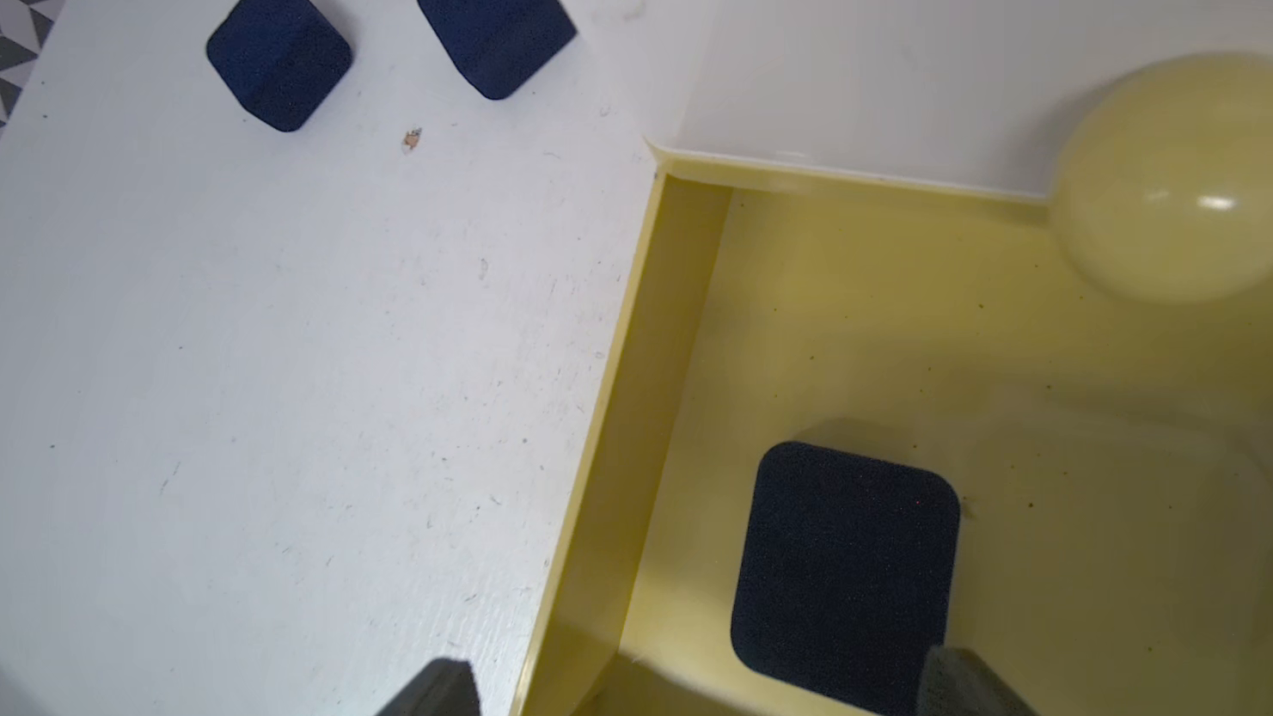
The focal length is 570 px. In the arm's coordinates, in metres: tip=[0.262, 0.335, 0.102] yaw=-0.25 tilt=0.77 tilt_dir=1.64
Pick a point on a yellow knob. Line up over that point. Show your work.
Yellow knob: at (1200, 162)
Where the gripper would land: (733, 610)
Offset right in the picture ≈ 0.073 m
Offset up in the picture ≈ 0.062 m
Picture right, in the arm's axes = (cos(yaw), sin(yaw)) = (cos(-0.25), sin(-0.25)) = (0.969, -0.247)
Picture up, in the arm's axes = (-sin(yaw), cos(yaw)) = (0.247, 0.969)
Move = offset right * picture right + offset up * picture up = 0.073 * (0.969, -0.247) + 0.062 * (0.247, 0.969) = (0.086, 0.042) m
Goal = tip + move = (0.262, 0.335) + (0.086, 0.042) = (0.348, 0.377) m
Length of the move = sqrt(0.086^2 + 0.042^2) = 0.096 m
Lined up before the move (within 0.02 m)? 0.096 >= 0.02, so no
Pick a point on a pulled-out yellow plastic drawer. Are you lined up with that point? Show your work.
Pulled-out yellow plastic drawer: at (1195, 463)
Where the gripper would land: (733, 610)
Offset right in the picture ≈ 0.119 m
Offset up in the picture ≈ 0.036 m
Picture right, in the arm's axes = (cos(yaw), sin(yaw)) = (cos(-0.25), sin(-0.25)) = (0.969, -0.247)
Picture up, in the arm's axes = (-sin(yaw), cos(yaw)) = (0.247, 0.969)
Move = offset right * picture right + offset up * picture up = 0.119 * (0.969, -0.247) + 0.036 * (0.247, 0.969) = (0.124, 0.005) m
Goal = tip + move = (0.262, 0.335) + (0.124, 0.005) = (0.386, 0.340) m
Length of the move = sqrt(0.124^2 + 0.005^2) = 0.124 m
Lined up (within 0.02 m)? 0.124 >= 0.02, so no
